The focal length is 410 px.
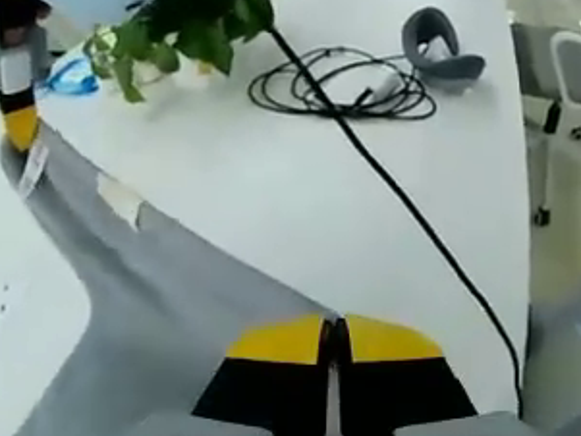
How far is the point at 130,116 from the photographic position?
0.717 m

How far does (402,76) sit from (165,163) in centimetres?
42.4

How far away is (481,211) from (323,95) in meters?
0.331

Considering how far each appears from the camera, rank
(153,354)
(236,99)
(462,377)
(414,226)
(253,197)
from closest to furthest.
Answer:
(462,377), (153,354), (414,226), (253,197), (236,99)

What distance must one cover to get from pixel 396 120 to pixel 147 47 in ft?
1.386

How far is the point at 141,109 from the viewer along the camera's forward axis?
0.729 m

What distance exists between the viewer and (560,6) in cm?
140.0

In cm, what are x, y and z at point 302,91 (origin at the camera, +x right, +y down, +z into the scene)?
(1.8, -21.5, 67.8)

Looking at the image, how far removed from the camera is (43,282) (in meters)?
0.480

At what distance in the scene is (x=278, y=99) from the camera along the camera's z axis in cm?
67.1

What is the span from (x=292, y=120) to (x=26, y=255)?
18.45 inches

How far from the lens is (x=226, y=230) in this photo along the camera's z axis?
0.497 m

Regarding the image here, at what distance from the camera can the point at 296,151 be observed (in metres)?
0.575

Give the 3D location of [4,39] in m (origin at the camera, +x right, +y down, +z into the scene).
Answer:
(-0.172, -0.089, 0.180)

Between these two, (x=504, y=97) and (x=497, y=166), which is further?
(x=504, y=97)

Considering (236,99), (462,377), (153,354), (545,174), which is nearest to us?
(462,377)

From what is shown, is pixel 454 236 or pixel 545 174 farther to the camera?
pixel 545 174

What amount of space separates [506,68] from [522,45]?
2.474 feet

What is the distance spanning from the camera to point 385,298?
0.402 metres

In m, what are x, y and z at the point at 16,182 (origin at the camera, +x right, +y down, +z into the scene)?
(-0.214, -0.014, 0.267)

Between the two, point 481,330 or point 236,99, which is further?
point 236,99

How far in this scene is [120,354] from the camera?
0.401 meters

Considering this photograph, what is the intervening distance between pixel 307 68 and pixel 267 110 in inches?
5.40
